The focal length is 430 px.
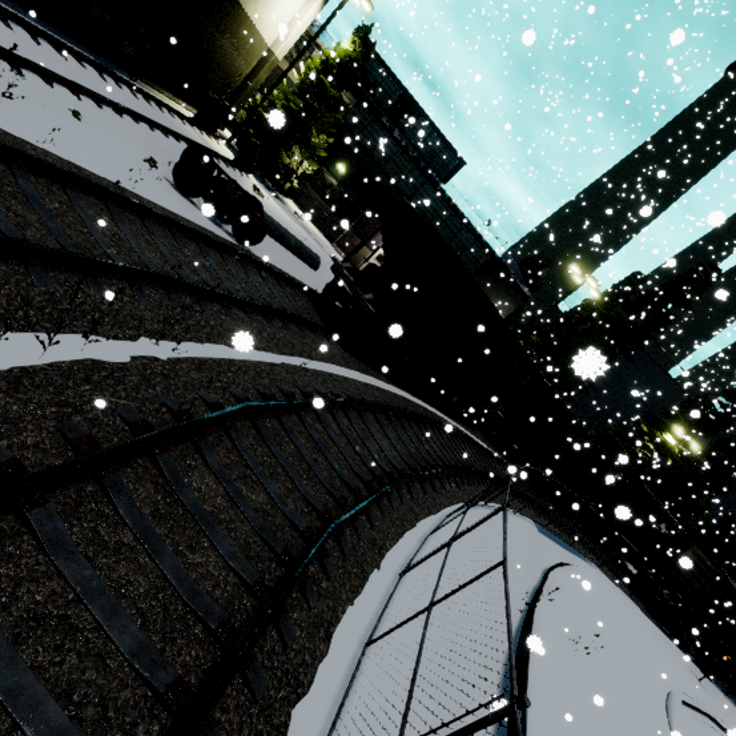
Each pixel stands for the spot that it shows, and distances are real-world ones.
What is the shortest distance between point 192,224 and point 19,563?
9.20 metres

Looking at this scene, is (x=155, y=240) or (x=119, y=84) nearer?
(x=155, y=240)

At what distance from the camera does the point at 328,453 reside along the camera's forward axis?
24.9 feet

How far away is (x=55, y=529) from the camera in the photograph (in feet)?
10.2

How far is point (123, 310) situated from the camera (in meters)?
5.74

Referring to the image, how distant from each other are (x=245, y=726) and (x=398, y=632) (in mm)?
3027

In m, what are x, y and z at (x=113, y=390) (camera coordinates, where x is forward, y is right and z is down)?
(4.62, -2.85, 0.25)

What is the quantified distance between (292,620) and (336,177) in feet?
93.8

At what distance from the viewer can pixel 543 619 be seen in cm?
1067

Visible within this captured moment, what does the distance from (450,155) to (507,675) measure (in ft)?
101

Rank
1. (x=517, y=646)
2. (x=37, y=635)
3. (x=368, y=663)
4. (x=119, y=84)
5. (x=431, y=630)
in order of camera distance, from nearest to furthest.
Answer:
1. (x=37, y=635)
2. (x=368, y=663)
3. (x=431, y=630)
4. (x=517, y=646)
5. (x=119, y=84)

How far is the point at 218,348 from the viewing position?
7314mm

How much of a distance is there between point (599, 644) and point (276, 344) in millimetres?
13313

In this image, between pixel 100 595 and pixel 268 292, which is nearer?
pixel 100 595

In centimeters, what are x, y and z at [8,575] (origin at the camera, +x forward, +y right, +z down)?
(273, -243, 140)

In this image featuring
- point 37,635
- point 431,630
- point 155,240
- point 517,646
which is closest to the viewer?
point 37,635

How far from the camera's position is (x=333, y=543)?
5.91 metres

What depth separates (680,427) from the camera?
32518 mm

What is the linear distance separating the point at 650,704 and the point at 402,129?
3225cm

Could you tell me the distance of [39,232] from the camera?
5.39m

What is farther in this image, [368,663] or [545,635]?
[545,635]

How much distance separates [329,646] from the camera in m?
4.73

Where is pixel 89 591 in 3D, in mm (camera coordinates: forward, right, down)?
(3036, -2071, 1661)
